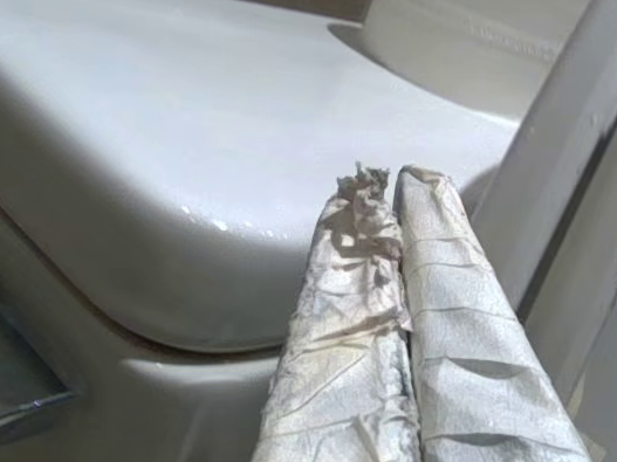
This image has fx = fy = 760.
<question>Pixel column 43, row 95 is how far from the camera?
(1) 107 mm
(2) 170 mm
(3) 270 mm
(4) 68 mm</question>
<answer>(2)</answer>
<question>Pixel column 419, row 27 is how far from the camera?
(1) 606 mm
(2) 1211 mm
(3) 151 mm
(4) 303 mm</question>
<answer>(4)</answer>
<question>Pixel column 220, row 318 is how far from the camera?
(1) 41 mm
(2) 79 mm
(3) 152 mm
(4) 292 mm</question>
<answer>(3)</answer>
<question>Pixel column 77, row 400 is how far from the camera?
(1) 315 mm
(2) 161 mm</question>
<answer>(2)</answer>
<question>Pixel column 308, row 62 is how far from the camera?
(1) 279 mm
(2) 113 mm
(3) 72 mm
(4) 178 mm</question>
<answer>(1)</answer>
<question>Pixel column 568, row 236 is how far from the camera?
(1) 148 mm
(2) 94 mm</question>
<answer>(1)</answer>
